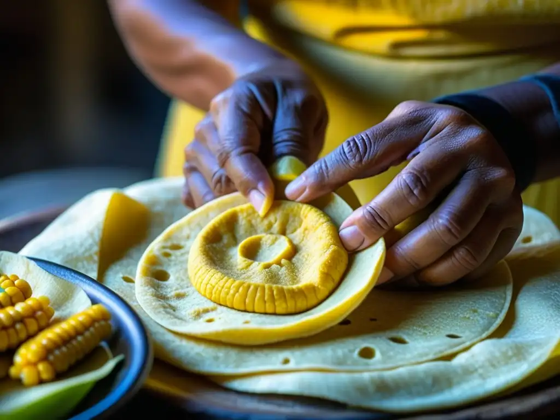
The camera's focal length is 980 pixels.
Let me know the length of the yellow corn masa at column 246, row 324. Use inches. -> approximately 6.0 inches
What depth would a depth sensor at the camera report for the corn cob at column 61, row 346 (inches)? -> approximately 20.2 inches
How long is the golden yellow dough at column 269, row 258 at its longest point (inches)? -> approximately 3.9 inches
